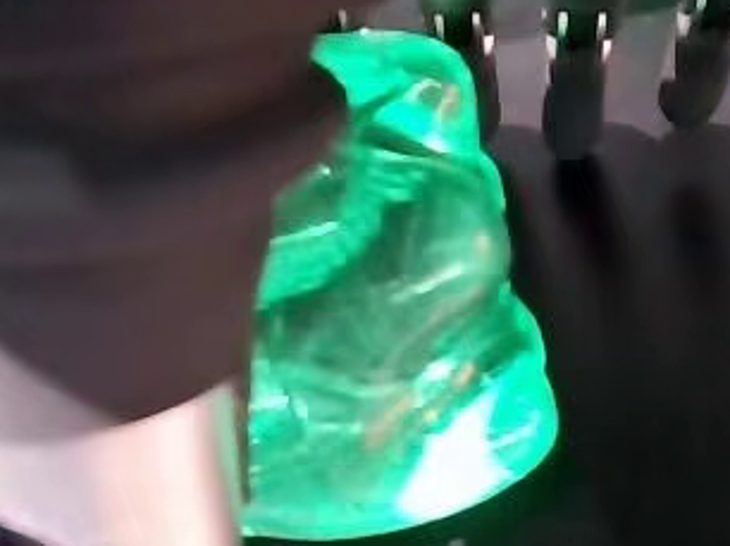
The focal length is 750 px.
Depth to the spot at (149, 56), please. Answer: I'd say 2.0 in.
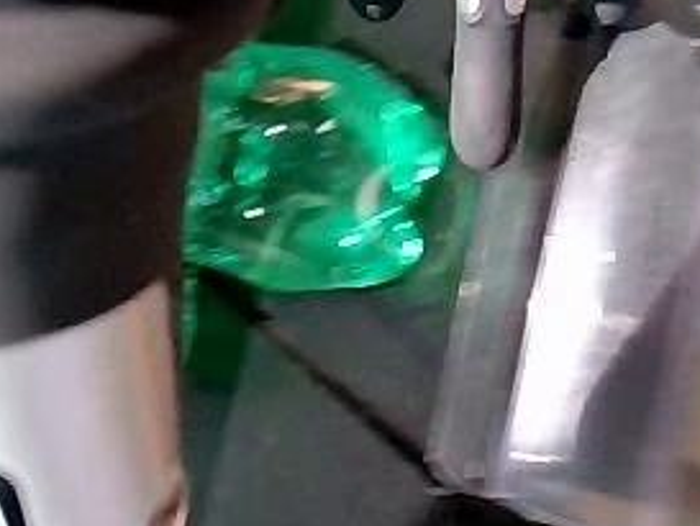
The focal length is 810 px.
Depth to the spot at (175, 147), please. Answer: I'd say 2.5 in.
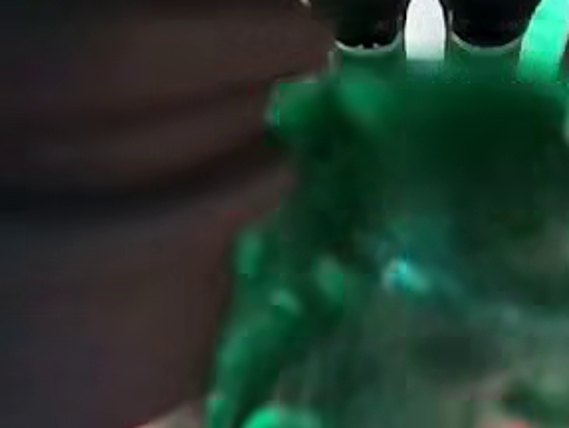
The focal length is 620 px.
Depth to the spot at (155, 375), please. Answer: I'd say 2.6 in.
